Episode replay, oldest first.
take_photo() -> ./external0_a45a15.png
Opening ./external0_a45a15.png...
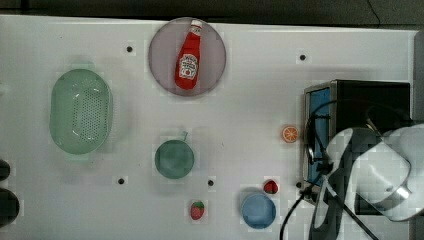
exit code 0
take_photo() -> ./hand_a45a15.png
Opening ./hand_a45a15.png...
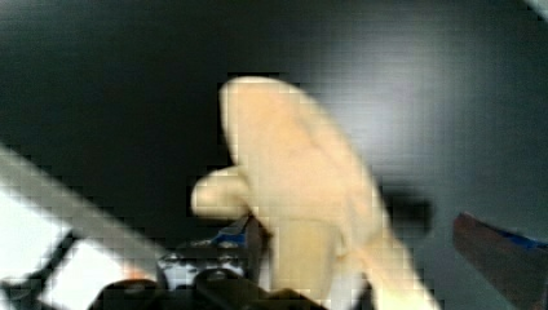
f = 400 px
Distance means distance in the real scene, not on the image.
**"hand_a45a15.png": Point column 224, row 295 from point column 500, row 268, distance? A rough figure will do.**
4 in.

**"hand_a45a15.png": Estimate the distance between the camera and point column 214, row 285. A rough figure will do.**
4 in.

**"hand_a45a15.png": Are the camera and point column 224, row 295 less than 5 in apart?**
Yes.

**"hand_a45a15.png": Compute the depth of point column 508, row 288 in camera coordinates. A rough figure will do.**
5 in.

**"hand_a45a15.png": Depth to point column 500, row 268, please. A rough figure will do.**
5 in.

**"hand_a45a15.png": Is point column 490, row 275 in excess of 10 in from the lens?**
No.

